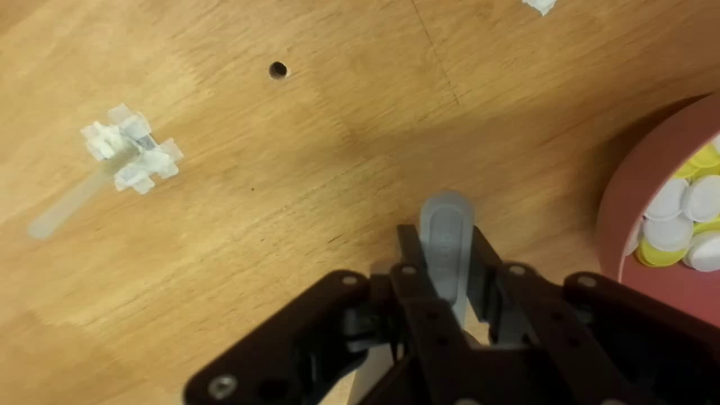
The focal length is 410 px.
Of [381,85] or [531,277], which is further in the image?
[381,85]

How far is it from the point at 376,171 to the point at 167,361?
8.73 inches

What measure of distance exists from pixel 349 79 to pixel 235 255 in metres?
0.138

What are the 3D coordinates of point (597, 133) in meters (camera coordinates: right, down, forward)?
(0.142, -0.043, 0.250)

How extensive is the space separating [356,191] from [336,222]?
2.6 centimetres

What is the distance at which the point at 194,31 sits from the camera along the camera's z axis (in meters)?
0.215

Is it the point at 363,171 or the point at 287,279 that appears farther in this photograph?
the point at 287,279

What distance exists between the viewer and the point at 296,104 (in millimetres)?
234

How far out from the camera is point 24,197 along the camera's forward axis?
253 millimetres

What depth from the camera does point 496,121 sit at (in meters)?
0.244

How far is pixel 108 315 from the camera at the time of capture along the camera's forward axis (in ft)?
0.971

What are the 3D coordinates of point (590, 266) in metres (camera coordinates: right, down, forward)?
(0.163, 0.044, 0.295)

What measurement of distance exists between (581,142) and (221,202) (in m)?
0.225

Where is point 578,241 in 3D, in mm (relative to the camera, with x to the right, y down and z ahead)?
(149, 25, 284)

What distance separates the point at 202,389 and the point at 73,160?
0.223 m

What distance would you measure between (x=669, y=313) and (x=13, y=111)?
30.9 cm

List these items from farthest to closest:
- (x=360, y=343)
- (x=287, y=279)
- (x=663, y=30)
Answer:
1. (x=287, y=279)
2. (x=663, y=30)
3. (x=360, y=343)

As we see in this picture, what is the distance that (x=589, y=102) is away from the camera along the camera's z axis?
0.241m

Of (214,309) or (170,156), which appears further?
(214,309)

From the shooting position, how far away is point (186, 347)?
12.30 inches

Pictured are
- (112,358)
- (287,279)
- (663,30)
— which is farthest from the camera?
(112,358)

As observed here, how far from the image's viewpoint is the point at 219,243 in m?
0.273

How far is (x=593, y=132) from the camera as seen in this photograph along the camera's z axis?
249 millimetres
